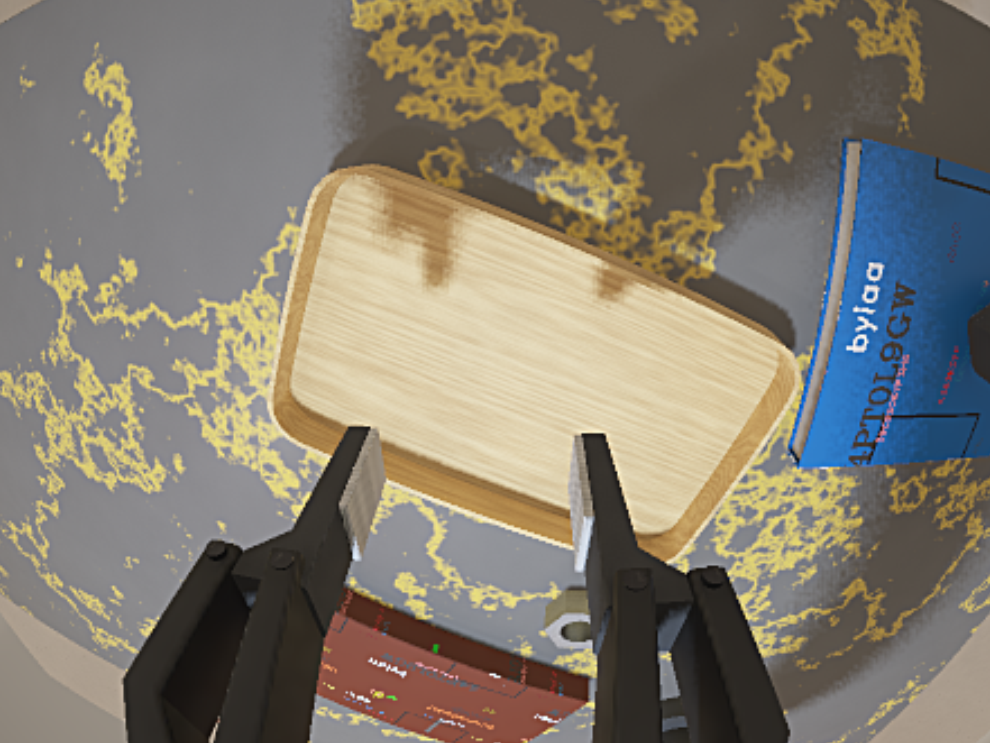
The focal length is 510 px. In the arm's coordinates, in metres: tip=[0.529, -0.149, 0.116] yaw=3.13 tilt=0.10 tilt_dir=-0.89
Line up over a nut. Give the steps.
Nut: pixel (566, 611)
Where the gripper would land: (502, 351)
Offset right in the picture ≈ 0.037 m
Offset up in the picture ≈ -0.138 m
Picture right, in the arm's axes = (cos(yaw), sin(yaw)) = (cos(3.13), sin(3.13)) = (-1.000, 0.012)
Picture up, in the arm's axes = (-sin(yaw), cos(yaw)) = (-0.012, -1.000)
Move = offset right · picture right + offset up · picture up = 0.037 · (-1.000, 0.012) + (-0.138) · (-0.012, -1.000) = (-0.035, 0.138) m
Target = tip + move = (0.529, -0.149) + (-0.035, 0.138) = (0.494, -0.011) m
Distance to move = √((-0.035)² + 0.138²) = 0.142 m
Already lined up (within 0.02 m)? 0.142 ≥ 0.02, so no
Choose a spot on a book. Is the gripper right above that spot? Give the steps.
Book: pixel (919, 308)
Where the gripper would land: (502, 351)
Offset right in the picture ≈ 0.173 m
Offset up in the picture ≈ 0.033 m
Picture right, in the arm's axes = (cos(yaw), sin(yaw)) = (cos(3.13), sin(3.13)) = (-1.000, 0.012)
Picture up, in the arm's axes = (-sin(yaw), cos(yaw)) = (-0.012, -1.000)
Move = offset right · picture right + offset up · picture up = 0.173 · (-1.000, 0.012) + 0.033 · (-0.012, -1.000) = (-0.173, -0.031) m
Target = tip + move = (0.529, -0.149) + (-0.173, -0.031) = (0.356, -0.180) m
Distance to move = √((-0.173)² + (-0.031)²) = 0.176 m
Lined up (within 0.02 m)? 0.176 ≥ 0.02, so no
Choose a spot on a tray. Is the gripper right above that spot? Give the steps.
Tray: pixel (515, 362)
Where the gripper would land: (502, 351)
Offset right in the picture ≈ 0.005 m
Offset up in the picture ≈ -0.004 m
Picture right, in the arm's axes = (cos(yaw), sin(yaw)) = (cos(3.13), sin(3.13)) = (-1.000, 0.012)
Picture up, in the arm's axes = (-sin(yaw), cos(yaw)) = (-0.012, -1.000)
Move = offset right · picture right + offset up · picture up = 0.005 · (-1.000, 0.012) + (-0.004) · (-0.012, -1.000) = (-0.005, 0.004) m
Target = tip + move = (0.529, -0.149) + (-0.005, 0.004) = (0.524, -0.145) m
Distance to move = √((-0.005)² + 0.004²) = 0.006 m
Lined up (within 0.02 m)? 0.006 < 0.02, so yes
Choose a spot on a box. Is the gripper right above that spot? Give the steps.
Box: pixel (441, 681)
Where the gripper would land: (502, 351)
Offset right in the picture ≈ -0.034 m
Offset up in the picture ≈ -0.215 m
Picture right, in the arm's axes = (cos(yaw), sin(yaw)) = (cos(3.13), sin(3.13)) = (-1.000, 0.012)
Picture up, in the arm's axes = (-sin(yaw), cos(yaw)) = (-0.012, -1.000)
Move = offset right · picture right + offset up · picture up = -0.034 · (-1.000, 0.012) + (-0.215) · (-0.012, -1.000) = (0.037, 0.215) m
Target = tip + move = (0.529, -0.149) + (0.037, 0.215) = (0.566, 0.066) m
Distance to move = √(0.037² + 0.215²) = 0.218 m
Lined up (within 0.02 m)? 0.218 ≥ 0.02, so no
